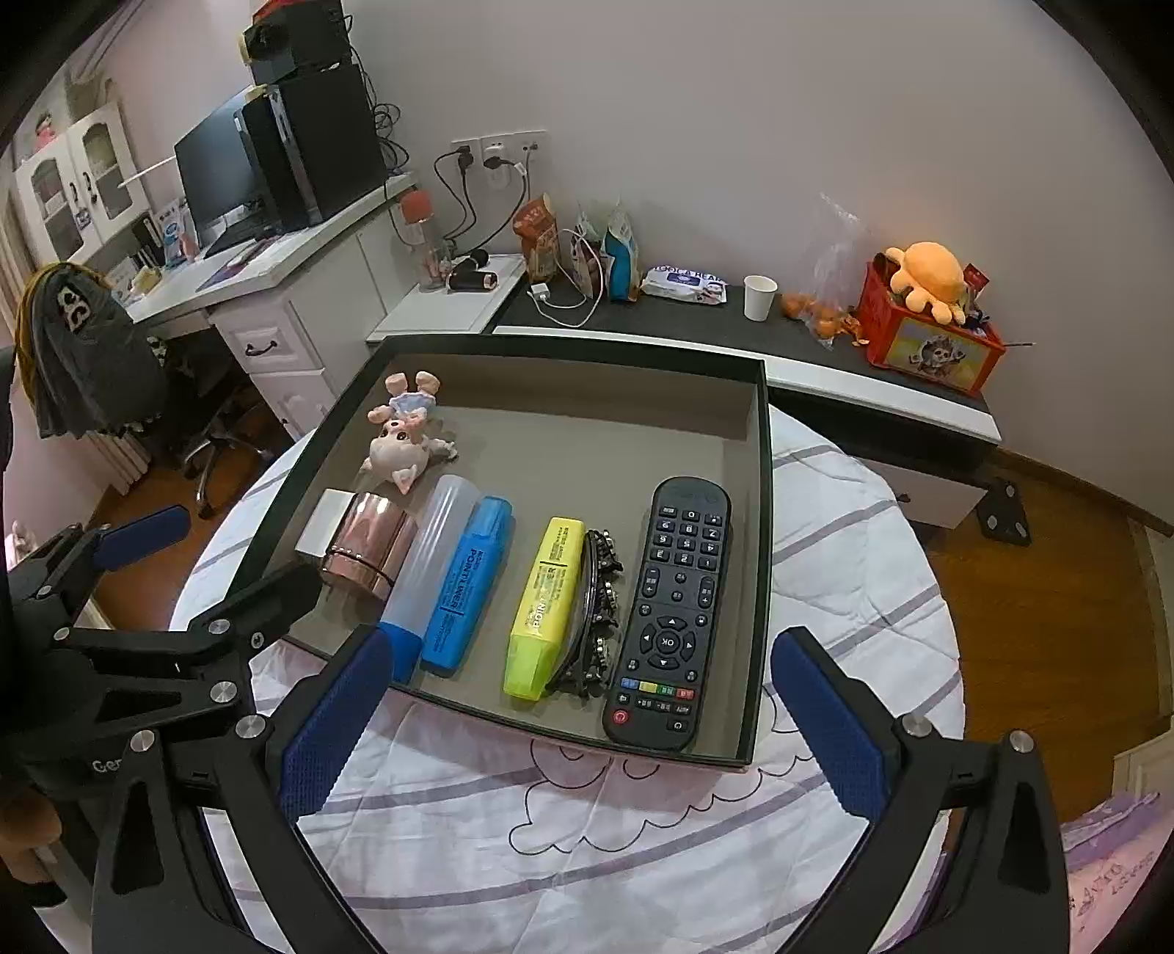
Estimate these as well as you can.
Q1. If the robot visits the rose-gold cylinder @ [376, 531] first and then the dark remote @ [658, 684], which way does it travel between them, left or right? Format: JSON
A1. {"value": "right"}

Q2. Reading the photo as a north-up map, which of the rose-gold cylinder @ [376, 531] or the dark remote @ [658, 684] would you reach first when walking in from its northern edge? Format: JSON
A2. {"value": "the rose-gold cylinder"}

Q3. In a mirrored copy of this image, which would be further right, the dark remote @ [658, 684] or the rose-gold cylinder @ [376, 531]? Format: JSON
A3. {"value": "the rose-gold cylinder"}

